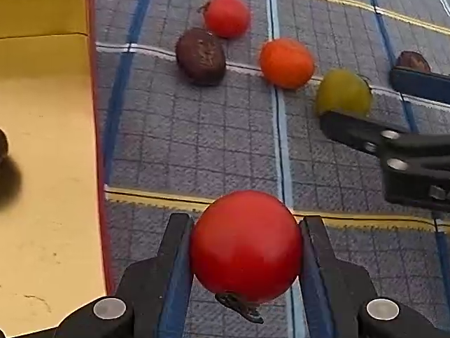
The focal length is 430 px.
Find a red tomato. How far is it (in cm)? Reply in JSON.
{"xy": [245, 247], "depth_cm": 10.1}
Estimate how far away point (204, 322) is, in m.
0.19
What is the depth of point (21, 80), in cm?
25.2
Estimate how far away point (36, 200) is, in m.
0.21
